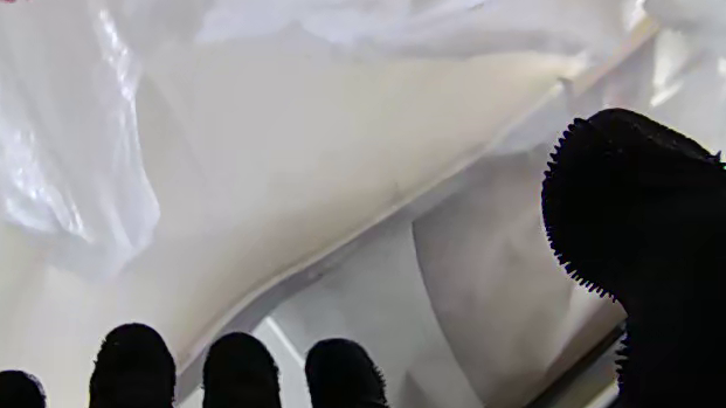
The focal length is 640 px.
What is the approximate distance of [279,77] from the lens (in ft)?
1.479

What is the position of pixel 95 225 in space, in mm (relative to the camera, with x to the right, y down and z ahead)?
(-88, 7, 202)

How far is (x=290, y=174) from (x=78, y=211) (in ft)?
0.980

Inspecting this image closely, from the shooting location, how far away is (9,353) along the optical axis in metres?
0.423

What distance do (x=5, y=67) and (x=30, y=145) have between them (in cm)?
2.4

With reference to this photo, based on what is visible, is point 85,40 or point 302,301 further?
point 302,301

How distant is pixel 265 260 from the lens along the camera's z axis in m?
0.526

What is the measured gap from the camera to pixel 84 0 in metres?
0.154

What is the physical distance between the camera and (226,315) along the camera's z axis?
54.3cm

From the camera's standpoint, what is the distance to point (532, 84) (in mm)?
591

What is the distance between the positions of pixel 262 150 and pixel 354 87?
8.7 cm

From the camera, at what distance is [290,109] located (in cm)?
46.5

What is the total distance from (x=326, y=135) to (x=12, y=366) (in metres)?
0.281

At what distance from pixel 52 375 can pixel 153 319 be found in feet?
0.266

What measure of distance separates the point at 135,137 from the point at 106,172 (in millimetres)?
14

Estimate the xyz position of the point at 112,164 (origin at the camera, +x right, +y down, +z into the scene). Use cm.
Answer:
(-7.8, -1.2, 19.0)

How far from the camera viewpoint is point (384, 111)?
0.515 metres

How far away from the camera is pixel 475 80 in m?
0.550

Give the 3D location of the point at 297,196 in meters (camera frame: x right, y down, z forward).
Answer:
(-0.054, -0.006, 0.506)
